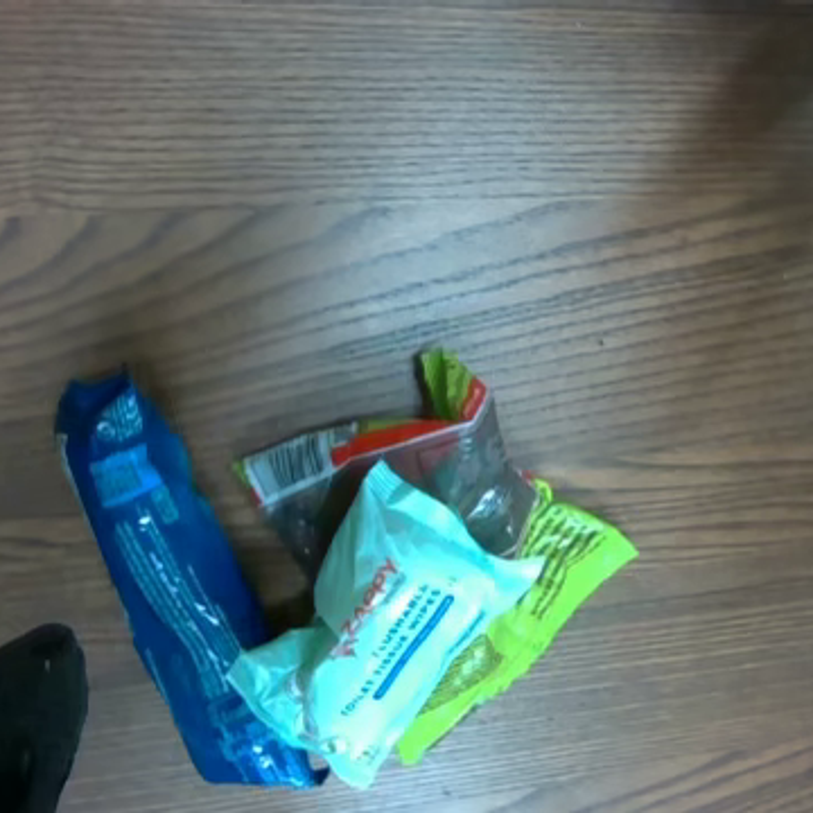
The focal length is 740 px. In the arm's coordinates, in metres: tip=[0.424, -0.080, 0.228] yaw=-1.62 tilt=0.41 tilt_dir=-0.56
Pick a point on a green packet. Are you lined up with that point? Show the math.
Green packet: at (581, 545)
Going straight down, the gripper lands at: (353, 440)
Gap right in the picture ~ 0.108 m
Gap up in the picture ~ -0.055 m
Picture right, in the arm's axes = (cos(yaw), sin(yaw)) = (cos(-1.62), sin(-1.62)) = (-0.049, -0.999)
Picture up, in the arm's axes = (-sin(yaw), cos(yaw)) = (0.999, -0.049)
Move = gap right * picture right + gap up * picture up = 0.108 * (-0.049, -0.999) + (-0.055) * (0.999, -0.049) = (-0.060, -0.105) m
Goal = tip + move = (0.424, -0.080) + (-0.060, -0.105) = (0.364, -0.185) m
Length of the move = sqrt((-0.060)**2 + (-0.105)**2) = 0.121 m
Lined up (within 0.02 m)? 0.121 >= 0.02, so no
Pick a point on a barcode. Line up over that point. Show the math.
Barcode: at (285, 466)
Going straight down, the gripper lands at: (353, 440)
Gap right in the picture ~ -0.026 m
Gap up in the picture ~ -0.012 m
Picture right, in the arm's axes = (cos(yaw), sin(yaw)) = (cos(-1.62), sin(-1.62)) = (-0.049, -0.999)
Picture up, in the arm's axes = (-sin(yaw), cos(yaw)) = (0.999, -0.049)
Move = gap right * picture right + gap up * picture up = -0.026 * (-0.049, -0.999) + (-0.012) * (0.999, -0.049) = (-0.011, 0.027) m
Goal = tip + move = (0.424, -0.080) + (-0.011, 0.027) = (0.413, -0.053) m
Length of the move = sqrt((-0.011)**2 + 0.027**2) = 0.029 m
Already lined up (within 0.02 m)? 0.029 >= 0.02, so no
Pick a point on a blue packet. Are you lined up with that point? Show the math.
Blue packet: at (195, 617)
Going straight down, the gripper lands at: (353, 440)
Gap right in the picture ~ -0.061 m
Gap up in the picture ~ -0.068 m
Picture right, in the arm's axes = (cos(yaw), sin(yaw)) = (cos(-1.62), sin(-1.62)) = (-0.049, -0.999)
Picture up, in the arm's axes = (-sin(yaw), cos(yaw)) = (0.999, -0.049)
Move = gap right * picture right + gap up * picture up = -0.061 * (-0.049, -0.999) + (-0.068) * (0.999, -0.049) = (-0.065, 0.064) m
Goal = tip + move = (0.424, -0.080) + (-0.065, 0.064) = (0.359, -0.016) m
Length of the move = sqrt((-0.065)**2 + 0.064**2) = 0.091 m
Lined up (within 0.02 m)? 0.091 >= 0.02, so no
